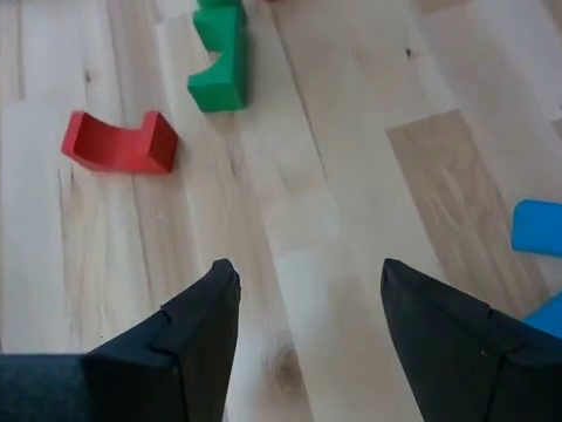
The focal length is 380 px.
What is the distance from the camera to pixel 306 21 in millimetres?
269

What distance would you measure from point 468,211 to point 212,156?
157mm

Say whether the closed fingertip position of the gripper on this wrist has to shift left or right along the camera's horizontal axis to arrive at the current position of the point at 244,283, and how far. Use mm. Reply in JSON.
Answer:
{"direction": "left", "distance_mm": 30}

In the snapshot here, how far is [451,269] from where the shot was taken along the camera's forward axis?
0.20 meters

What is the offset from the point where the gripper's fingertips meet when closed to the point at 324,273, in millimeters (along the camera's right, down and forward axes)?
(16, 15, 103)

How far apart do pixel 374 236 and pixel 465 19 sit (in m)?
0.16

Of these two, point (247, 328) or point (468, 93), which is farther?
point (468, 93)

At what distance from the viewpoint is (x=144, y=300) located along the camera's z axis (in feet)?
0.73

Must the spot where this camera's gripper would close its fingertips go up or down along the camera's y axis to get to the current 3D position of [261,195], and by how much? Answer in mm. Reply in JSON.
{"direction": "up", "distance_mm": 30}

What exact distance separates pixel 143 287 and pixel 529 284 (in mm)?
213

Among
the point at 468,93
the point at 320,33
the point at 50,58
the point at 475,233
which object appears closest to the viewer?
the point at 475,233

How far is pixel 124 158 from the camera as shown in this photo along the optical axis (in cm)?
24.4

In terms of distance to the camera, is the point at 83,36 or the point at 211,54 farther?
the point at 83,36

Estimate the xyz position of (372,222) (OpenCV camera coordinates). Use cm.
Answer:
(5.2, 0.6, 21.7)

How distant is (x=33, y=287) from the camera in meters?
0.24

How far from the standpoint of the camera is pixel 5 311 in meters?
0.23

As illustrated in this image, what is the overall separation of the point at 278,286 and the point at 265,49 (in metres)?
0.17

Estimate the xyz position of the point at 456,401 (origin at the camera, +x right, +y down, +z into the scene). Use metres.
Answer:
(0.033, 0.036, 0.070)

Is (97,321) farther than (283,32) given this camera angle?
No

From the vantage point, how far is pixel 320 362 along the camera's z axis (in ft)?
0.65

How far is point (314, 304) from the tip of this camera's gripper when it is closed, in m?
0.10

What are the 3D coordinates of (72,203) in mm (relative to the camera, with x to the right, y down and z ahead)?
(-141, -5, 251)

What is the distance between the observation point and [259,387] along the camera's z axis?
19.8 cm

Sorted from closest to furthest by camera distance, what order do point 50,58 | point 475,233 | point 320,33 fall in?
point 475,233 < point 320,33 < point 50,58

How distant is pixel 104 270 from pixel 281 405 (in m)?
0.13

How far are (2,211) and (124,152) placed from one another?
0.328 feet

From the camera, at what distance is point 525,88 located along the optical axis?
228mm
